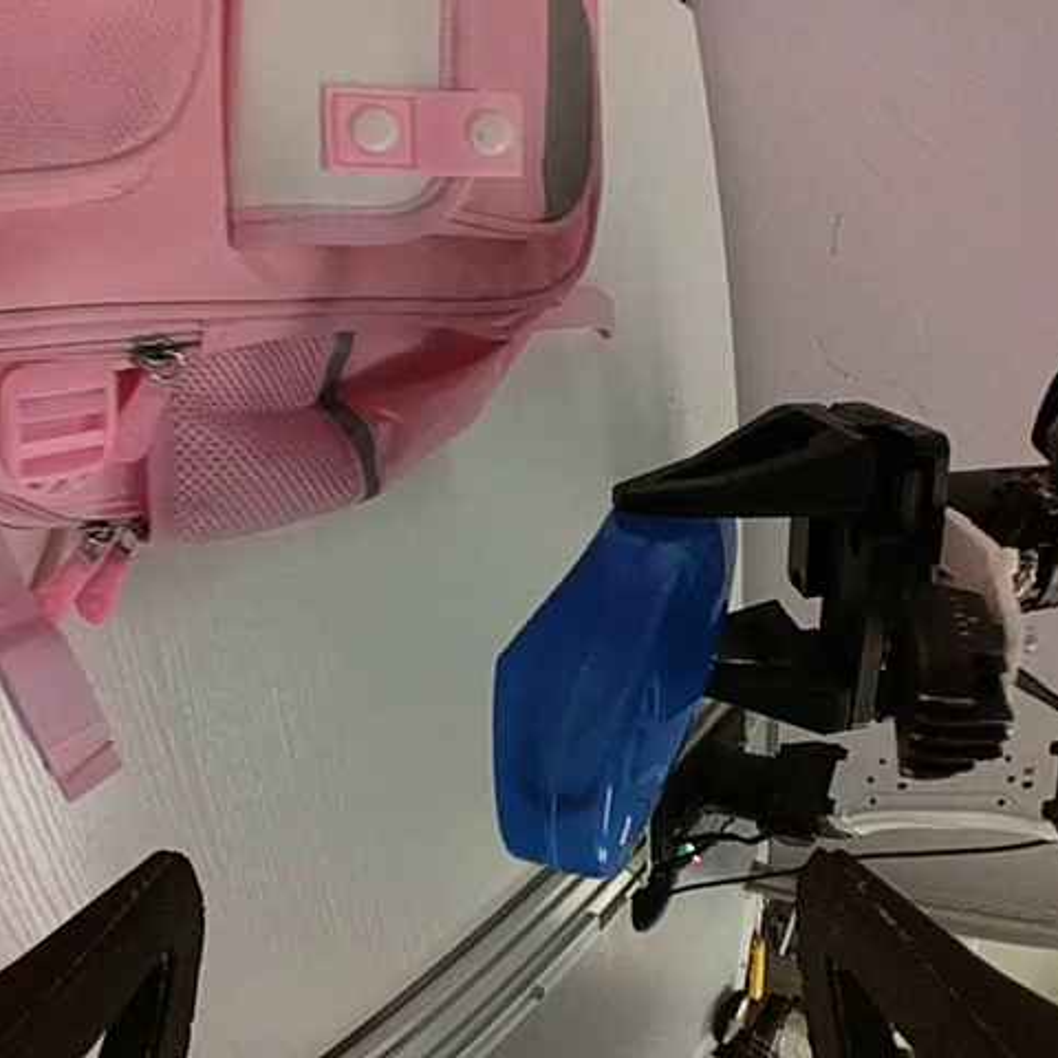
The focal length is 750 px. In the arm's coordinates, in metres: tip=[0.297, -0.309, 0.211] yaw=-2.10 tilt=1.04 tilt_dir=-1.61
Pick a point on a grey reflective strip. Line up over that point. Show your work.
Grey reflective strip: pixel (329, 402)
Where the gripper would land: (15, 671)
Gap right in the image ≈ 0.112 m
Gap up in the image ≈ 0.089 m
Image right, in the arm's axes = (cos(yaw), sin(yaw)) = (cos(-2.10), sin(-2.10)) = (-0.505, -0.863)
Image up, in the arm's axes = (-sin(yaw), cos(yaw)) = (0.863, -0.505)
Move = gap right × image right + gap up × image up = 0.112 × (-0.505, -0.863) + 0.089 × (0.863, -0.505) = (0.020, -0.142) m
Target = tip + move = (0.297, -0.309) + (0.020, -0.142) = (0.317, -0.451) m
Distance to move = √(0.020² + (-0.142)²) = 0.143 m
Lined up before moving (within 0.02 m)? 0.143 ≥ 0.02, so no
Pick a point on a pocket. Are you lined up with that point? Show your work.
Pocket: pixel (391, 120)
Where the gripper would land: (15, 671)
Gap right in the image ≈ 0.060 m
Gap up in the image ≈ 0.157 m
Image right, in the arm's axes = (cos(yaw), sin(yaw)) = (cos(-2.10), sin(-2.10)) = (-0.505, -0.863)
Image up, in the arm's axes = (-sin(yaw), cos(yaw)) = (0.863, -0.505)
Move = gap right × image right + gap up × image up = 0.060 × (-0.505, -0.863) + 0.157 × (0.863, -0.505) = (0.105, -0.131) m
Target = tip + move = (0.297, -0.309) + (0.105, -0.131) = (0.402, -0.440) m
Distance to move = √(0.105² + (-0.131)²) = 0.168 m
Lined up (within 0.02 m)? 0.168 ≥ 0.02, so no
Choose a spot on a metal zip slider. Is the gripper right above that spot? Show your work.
Metal zip slider: pixel (157, 353)
Where the gripper would land: (15, 671)
Gap right in the image ≈ 0.024 m
Gap up in the image ≈ 0.093 m
Image right, in the arm's axes = (cos(yaw), sin(yaw)) = (cos(-2.10), sin(-2.10)) = (-0.505, -0.863)
Image up, in the arm's axes = (-sin(yaw), cos(yaw)) = (0.863, -0.505)
Move = gap right × image right + gap up × image up = 0.024 × (-0.505, -0.863) + 0.093 × (0.863, -0.505) = (0.068, -0.068) m
Target = tip + move = (0.297, -0.309) + (0.068, -0.068) = (0.365, -0.377) m
Distance to move = √(0.068² + (-0.068)²) = 0.096 m
Lined up (within 0.02 m)? 0.096 ≥ 0.02, so no
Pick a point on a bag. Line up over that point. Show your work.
Bag: pixel (181, 265)
Where the gripper would land: (15, 671)
Gap right in the image ≈ 0.024 m
Gap up in the image ≈ 0.115 m
Image right, in the arm's axes = (cos(yaw), sin(yaw)) = (cos(-2.10), sin(-2.10)) = (-0.505, -0.863)
Image up, in the arm's axes = (-sin(yaw), cos(yaw)) = (0.863, -0.505)
Move = gap right × image right + gap up × image up = 0.024 × (-0.505, -0.863) + 0.115 × (0.863, -0.505) = (0.087, -0.079) m
Target = tip + move = (0.297, -0.309) + (0.087, -0.079) = (0.384, -0.388) m
Distance to move = √(0.087² + (-0.079)²) = 0.118 m
Lined up before moving (within 0.02 m)? 0.118 ≥ 0.02, so no
